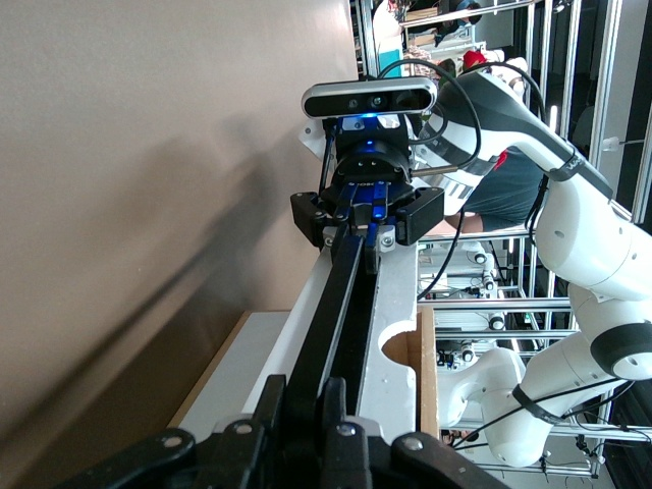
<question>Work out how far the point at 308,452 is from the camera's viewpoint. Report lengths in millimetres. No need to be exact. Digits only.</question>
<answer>137</answer>
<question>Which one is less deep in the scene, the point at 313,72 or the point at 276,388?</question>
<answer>point at 276,388</answer>
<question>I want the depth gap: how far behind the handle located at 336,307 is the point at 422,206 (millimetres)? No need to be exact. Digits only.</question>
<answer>110</answer>
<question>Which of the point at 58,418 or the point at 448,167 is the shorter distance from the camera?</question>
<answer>point at 58,418</answer>
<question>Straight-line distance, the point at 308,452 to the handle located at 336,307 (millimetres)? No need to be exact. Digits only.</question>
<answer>68</answer>
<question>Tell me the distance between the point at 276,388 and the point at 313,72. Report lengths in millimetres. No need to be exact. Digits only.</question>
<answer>763</answer>
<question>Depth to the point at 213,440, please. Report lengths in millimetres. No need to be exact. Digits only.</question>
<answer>117</answer>
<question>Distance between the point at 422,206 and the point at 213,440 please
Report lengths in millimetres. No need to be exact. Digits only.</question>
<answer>227</answer>
